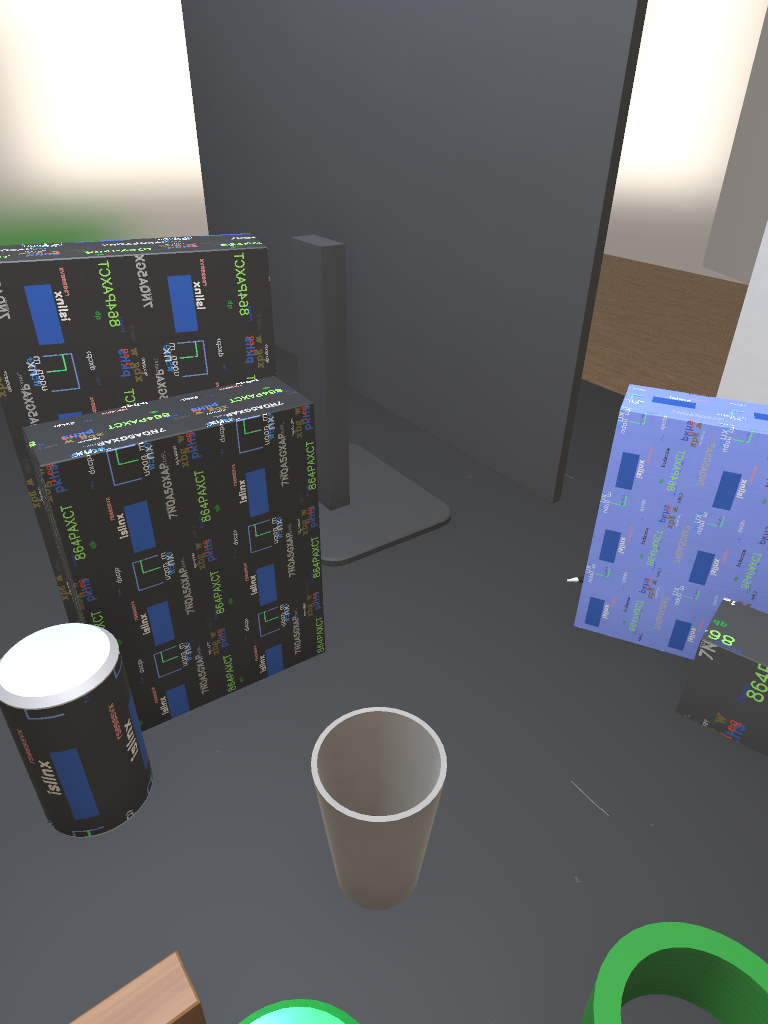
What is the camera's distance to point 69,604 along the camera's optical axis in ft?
1.865

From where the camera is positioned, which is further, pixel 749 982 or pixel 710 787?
pixel 710 787

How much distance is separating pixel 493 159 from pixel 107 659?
386 mm

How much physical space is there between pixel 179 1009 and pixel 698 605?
0.433 metres

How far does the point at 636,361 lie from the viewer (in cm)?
313.4

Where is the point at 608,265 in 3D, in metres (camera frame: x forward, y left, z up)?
(4.950, -1.668, 1.831)

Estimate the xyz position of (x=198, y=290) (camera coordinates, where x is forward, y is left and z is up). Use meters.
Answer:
(0.479, 0.133, 0.159)

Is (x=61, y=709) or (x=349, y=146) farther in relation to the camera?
(x=349, y=146)

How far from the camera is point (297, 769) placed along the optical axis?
1.494 feet

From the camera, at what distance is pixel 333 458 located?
27.21 inches

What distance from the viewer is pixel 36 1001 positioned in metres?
0.337

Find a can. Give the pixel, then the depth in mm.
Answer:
[76, 727], 362 mm

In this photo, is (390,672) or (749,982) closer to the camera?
(749,982)

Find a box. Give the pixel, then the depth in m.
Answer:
[191, 536], 0.429 m

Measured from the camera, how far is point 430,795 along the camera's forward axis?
0.328 m

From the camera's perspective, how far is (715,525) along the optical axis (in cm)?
48.6

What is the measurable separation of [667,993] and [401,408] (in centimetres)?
44.5

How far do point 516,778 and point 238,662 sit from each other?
8.52 inches

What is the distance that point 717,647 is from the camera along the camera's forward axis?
457mm
